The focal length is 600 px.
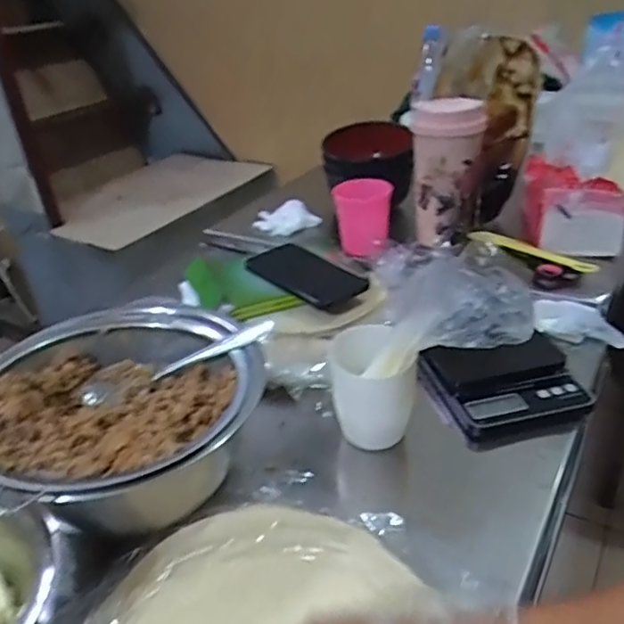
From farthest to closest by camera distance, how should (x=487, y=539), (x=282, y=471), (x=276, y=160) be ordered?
(x=276, y=160), (x=282, y=471), (x=487, y=539)

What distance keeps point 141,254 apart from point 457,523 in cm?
127.7

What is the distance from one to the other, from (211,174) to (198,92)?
1.195ft

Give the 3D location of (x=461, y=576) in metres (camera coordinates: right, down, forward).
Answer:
(0.107, 0.189, 0.426)

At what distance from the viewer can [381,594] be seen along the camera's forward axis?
39.0 cm

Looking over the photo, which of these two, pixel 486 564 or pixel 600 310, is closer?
pixel 486 564

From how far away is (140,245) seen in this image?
61.92 inches

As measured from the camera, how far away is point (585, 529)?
1254 millimetres

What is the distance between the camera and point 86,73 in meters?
2.207

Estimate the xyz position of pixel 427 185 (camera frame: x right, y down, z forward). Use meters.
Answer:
(0.143, -0.157, 0.742)

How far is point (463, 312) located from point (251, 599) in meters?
0.256

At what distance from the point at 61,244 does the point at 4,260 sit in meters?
0.400

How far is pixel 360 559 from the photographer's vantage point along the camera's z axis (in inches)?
16.53

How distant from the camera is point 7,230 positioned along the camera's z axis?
1797 mm

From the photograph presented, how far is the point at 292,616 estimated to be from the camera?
1.240 ft

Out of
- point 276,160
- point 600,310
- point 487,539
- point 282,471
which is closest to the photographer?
point 487,539

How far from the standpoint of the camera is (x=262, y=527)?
453mm

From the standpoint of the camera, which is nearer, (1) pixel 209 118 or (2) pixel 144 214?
(2) pixel 144 214

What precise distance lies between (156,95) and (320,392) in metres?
1.925

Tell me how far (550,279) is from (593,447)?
0.915 meters

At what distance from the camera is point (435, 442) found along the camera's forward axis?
557mm

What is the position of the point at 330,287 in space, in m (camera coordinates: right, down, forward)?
(0.023, -0.030, 0.736)

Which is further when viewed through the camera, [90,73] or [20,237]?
[90,73]
